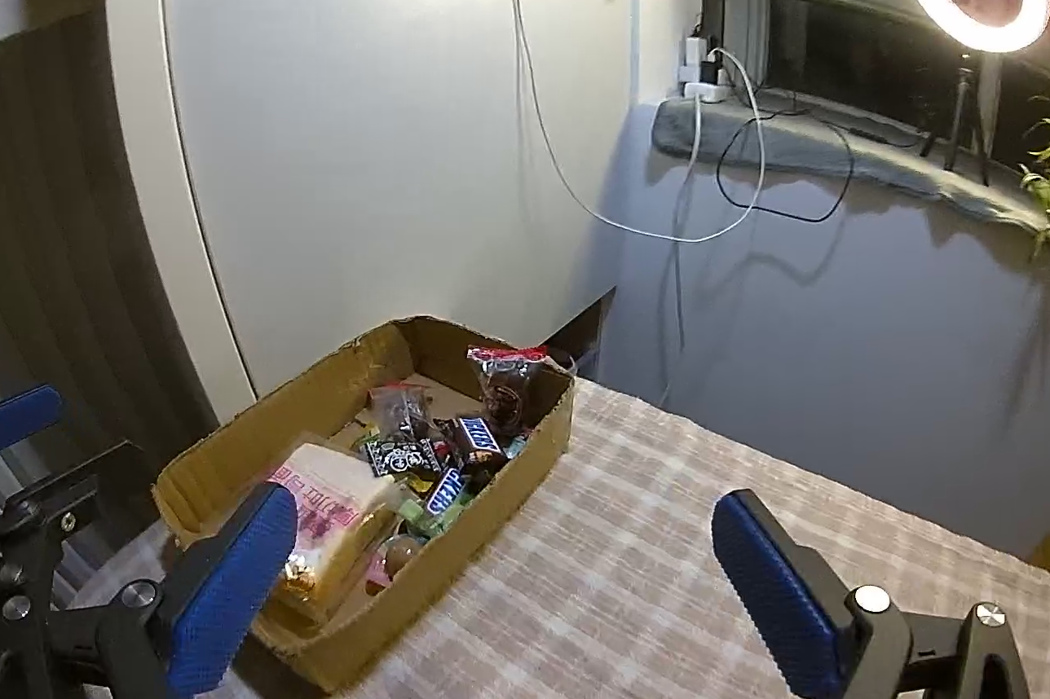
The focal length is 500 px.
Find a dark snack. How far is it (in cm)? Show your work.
Pixel: (505, 371)
Edges: (505, 437), (507, 349)
Apparent size = sqrt((507 - 505)^2 + (437 - 349)^2) = 88 px
Real size ≈ 6.3 cm
Depth = focal length * real size / apparent size = 500 * 6.3 / 88 = 35.8 cm
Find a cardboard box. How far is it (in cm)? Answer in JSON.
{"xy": [196, 492], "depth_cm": 28.6}
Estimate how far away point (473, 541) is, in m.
0.283
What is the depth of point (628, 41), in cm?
61.1
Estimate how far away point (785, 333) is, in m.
0.683
